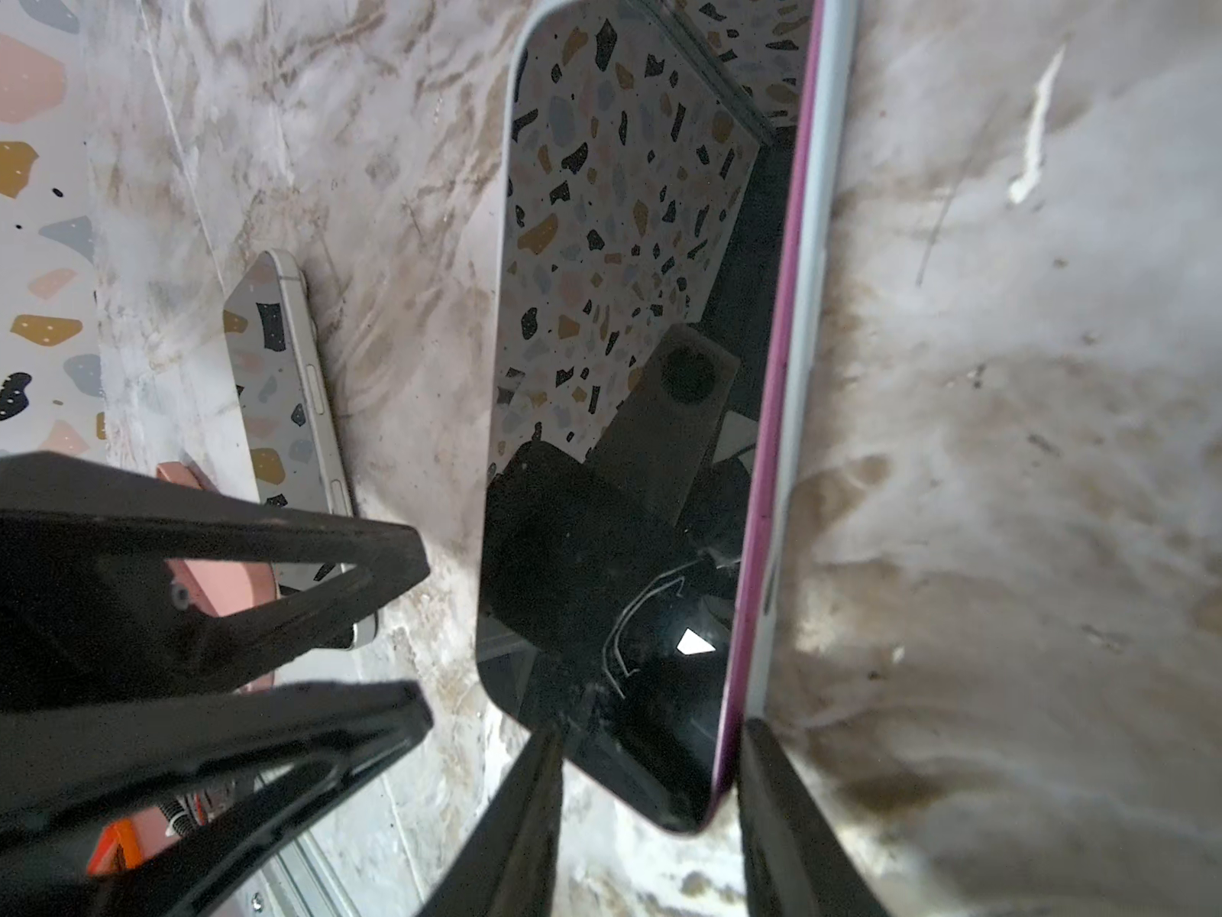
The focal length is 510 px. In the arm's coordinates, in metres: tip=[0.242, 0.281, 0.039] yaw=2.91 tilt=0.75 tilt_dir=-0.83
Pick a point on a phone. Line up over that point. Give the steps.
Phone: at (638, 504)
Spot straight below the gripper: (679, 720)
Error right in the image ~ -0.012 m
Error up in the image ~ 0.039 m
Image right, in the arm's axes = (cos(yaw), sin(yaw)) = (cos(2.91), sin(2.91)) = (-0.973, 0.230)
Image up, in the arm's axes = (-sin(yaw), cos(yaw)) = (-0.230, -0.973)
Move = error right * image right + error up * image up = -0.012 * (-0.973, 0.230) + 0.039 * (-0.230, -0.973) = (0.003, -0.041) m
New position = tip + move = (0.242, 0.281) + (0.003, -0.041) = (0.245, 0.240) m
Distance to move = sqrt(0.003**2 + (-0.041)**2) = 0.041 m
Lined up to begin with (within 0.02 m)? 0.041 >= 0.02, so no
